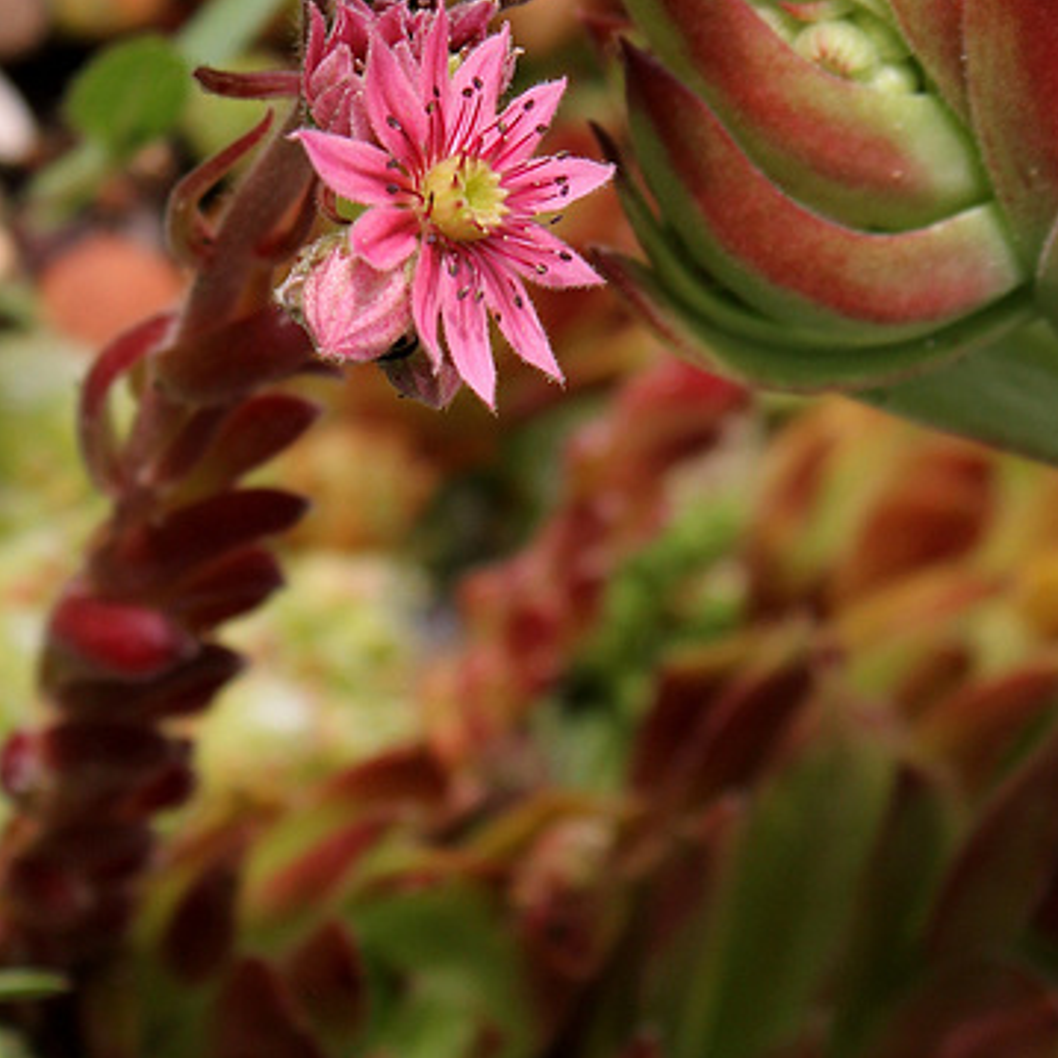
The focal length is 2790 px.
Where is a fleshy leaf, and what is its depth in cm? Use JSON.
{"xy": [806, 240], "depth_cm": 19.2}
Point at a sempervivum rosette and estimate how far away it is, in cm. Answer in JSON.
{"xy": [929, 119], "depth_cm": 19.8}
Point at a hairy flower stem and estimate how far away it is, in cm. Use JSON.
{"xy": [157, 558], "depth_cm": 20.3}
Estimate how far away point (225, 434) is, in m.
0.20
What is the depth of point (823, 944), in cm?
24.8
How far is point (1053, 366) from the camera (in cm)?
21.3
